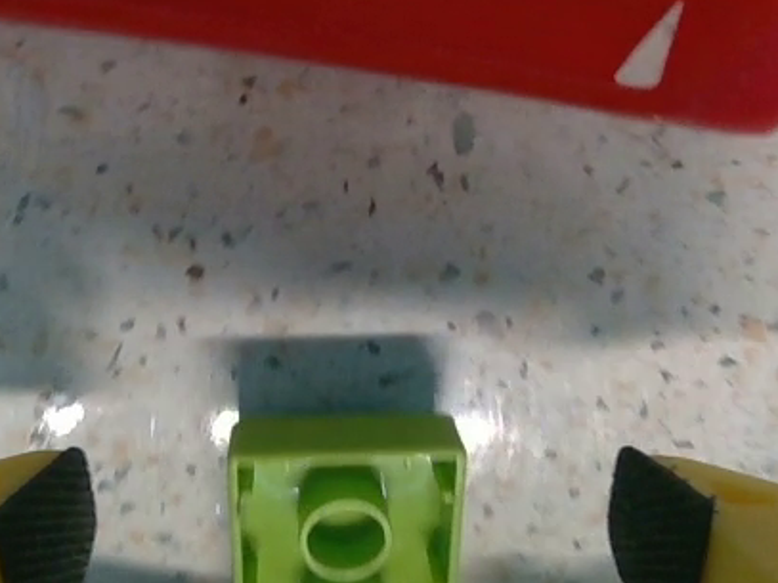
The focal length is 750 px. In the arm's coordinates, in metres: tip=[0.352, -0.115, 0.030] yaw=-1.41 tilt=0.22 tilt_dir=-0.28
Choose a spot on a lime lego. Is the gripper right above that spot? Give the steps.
Lime lego: pixel (346, 545)
Where the gripper would land: (347, 457)
Gap right in the image ≈ 0.000 m
Gap up in the image ≈ -0.015 m
Image right, in the arm's axes = (cos(yaw), sin(yaw)) = (cos(-1.41), sin(-1.41)) = (0.160, -0.987)
Image up, in the arm's axes = (-sin(yaw), cos(yaw)) = (0.987, 0.160)
Move = gap right * image right + gap up * image up = 0.000 * (0.160, -0.987) + (-0.015) * (0.987, 0.160) = (-0.015, -0.002) m
New position = tip + move = (0.352, -0.115) + (-0.015, -0.002) = (0.337, -0.117) m
Length of the move = sqrt((-0.015)^2 + (-0.002)^2) = 0.015 m
Lined up (within 0.02 m)? 0.015 < 0.02, so yes
